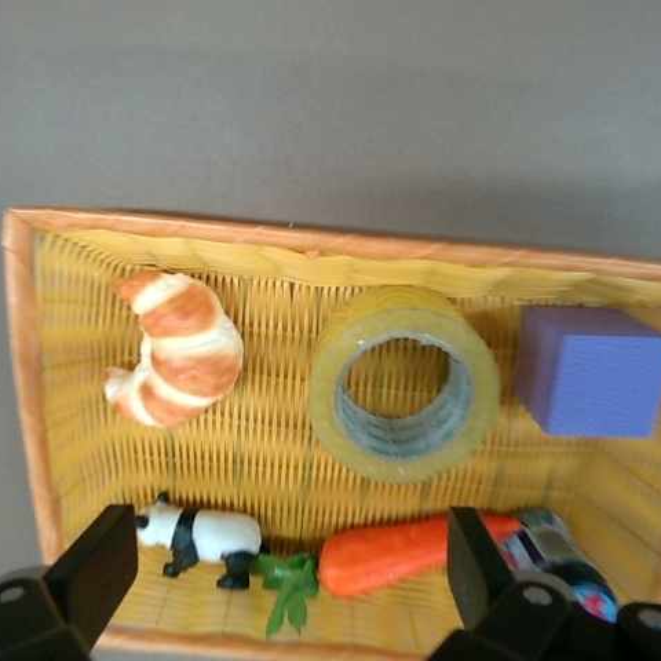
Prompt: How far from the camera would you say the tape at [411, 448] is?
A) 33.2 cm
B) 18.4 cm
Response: A

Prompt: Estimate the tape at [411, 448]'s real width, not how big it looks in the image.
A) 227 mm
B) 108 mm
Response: B

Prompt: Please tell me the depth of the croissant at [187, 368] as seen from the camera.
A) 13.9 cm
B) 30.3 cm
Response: B

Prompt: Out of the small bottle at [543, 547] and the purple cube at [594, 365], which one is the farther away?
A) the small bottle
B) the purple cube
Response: A

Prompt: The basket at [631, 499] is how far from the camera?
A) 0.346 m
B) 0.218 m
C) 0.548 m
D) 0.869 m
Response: A

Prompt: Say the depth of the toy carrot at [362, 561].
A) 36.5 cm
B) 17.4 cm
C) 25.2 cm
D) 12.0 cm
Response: A

